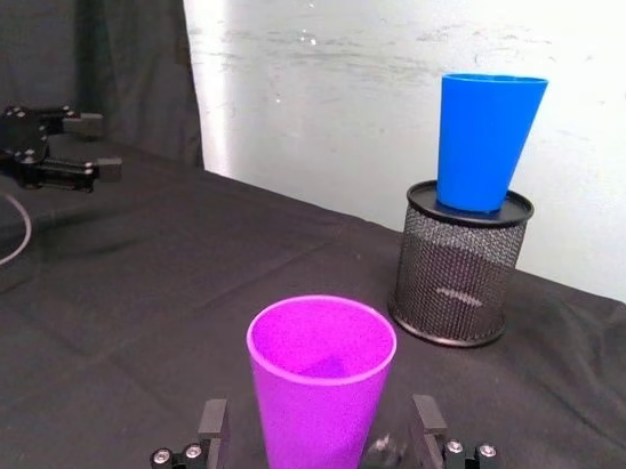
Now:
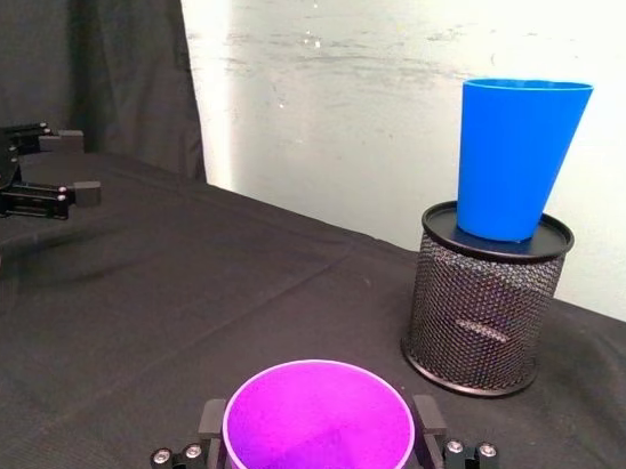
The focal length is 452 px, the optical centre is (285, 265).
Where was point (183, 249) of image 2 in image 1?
[190, 227]
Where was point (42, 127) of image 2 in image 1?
[65, 110]
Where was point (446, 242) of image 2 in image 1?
[427, 211]
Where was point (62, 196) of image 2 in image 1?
[88, 171]
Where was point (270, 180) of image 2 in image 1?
[265, 172]
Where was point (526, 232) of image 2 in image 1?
[494, 204]
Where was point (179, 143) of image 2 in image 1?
[179, 134]
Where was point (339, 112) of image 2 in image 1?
[333, 107]
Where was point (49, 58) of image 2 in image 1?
[57, 50]
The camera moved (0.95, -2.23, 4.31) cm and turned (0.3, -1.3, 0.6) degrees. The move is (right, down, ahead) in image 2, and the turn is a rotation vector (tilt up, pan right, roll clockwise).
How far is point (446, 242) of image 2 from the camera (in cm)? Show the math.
Match in image 1: (427, 211)
Lens distortion: small
With the camera's turn undone = (427, 211) rotated by (-0.3, 1.3, -0.6) degrees = (438, 211)
Disparity in y = 211 − 242 = -31 px
Pixels from centre = 211 − 265 = -54 px
Depth = (focal length × move down − pixels from centre × move ahead) ÷ disparity = (452 × (-2.23) − (-54) × 4.31) ÷ (-31) = (-1007.96 − (-232.74)) ÷ (-31) = -775.22 ÷ (-31) = 25.0 cm
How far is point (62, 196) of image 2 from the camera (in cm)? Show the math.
Match in image 1: (88, 171)
Lens distortion: small
With the camera's turn undone = (88, 171) rotated by (-0.3, 1.3, -0.6) degrees = (99, 176)
Disparity in x = 99 − 62 = 37 px
Pixels from centre = 99 − 285 = -186 px
Depth = (focal length × move right − pixels from centre × move ahead) ÷ disparity = (452 × 0.95 − (-186) × 4.31) ÷ 37 = (429.4 − (-801.66)) ÷ 37 = 1231.06 ÷ 37 = 33.3 cm
